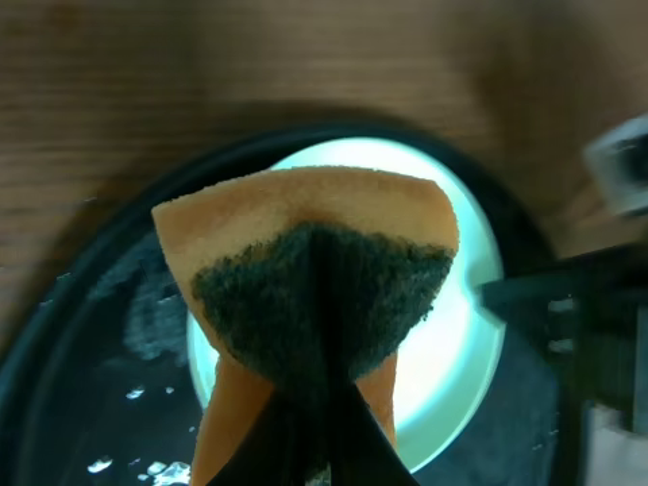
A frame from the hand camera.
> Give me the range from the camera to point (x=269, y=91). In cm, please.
24 centimeters
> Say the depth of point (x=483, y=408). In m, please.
0.30 meters
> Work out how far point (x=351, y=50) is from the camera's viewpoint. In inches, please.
10 inches
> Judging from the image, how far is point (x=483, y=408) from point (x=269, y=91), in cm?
24 centimeters
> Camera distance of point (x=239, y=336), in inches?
3 inches
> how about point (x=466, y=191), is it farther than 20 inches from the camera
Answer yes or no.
No
